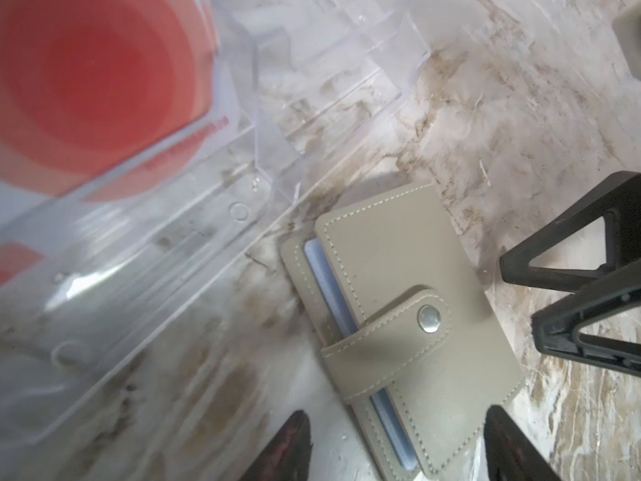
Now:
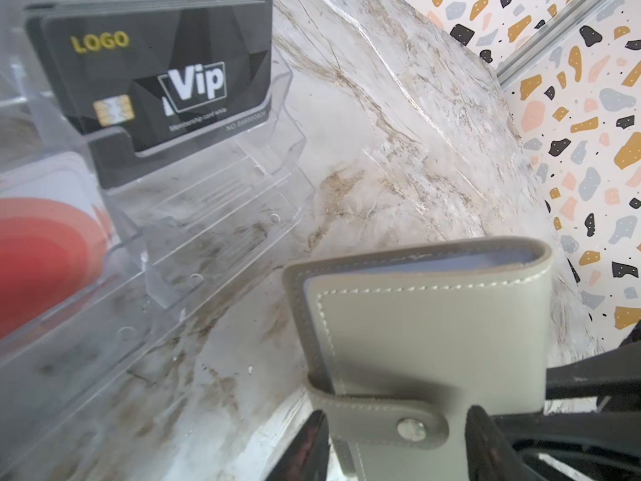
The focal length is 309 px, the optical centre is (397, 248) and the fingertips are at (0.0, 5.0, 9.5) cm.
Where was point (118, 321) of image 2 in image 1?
[230, 197]
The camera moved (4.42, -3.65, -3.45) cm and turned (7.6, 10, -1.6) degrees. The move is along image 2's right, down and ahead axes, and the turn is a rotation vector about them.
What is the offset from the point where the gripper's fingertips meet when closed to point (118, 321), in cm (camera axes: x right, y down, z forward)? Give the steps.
In image 1: (230, 197)
Lens distortion: small, but non-square pixels can throw off triangulation
Depth ≈ 14.3 cm
Right of the camera ≈ -12.9 cm
Down from the camera ≈ 3.1 cm
Offset = (right, down, depth) - fingertips = (-12.9, 3.1, 14.3) - (0.0, 5.0, 9.5) = (-12.9, -1.9, 4.8) cm
Between the fingers? no
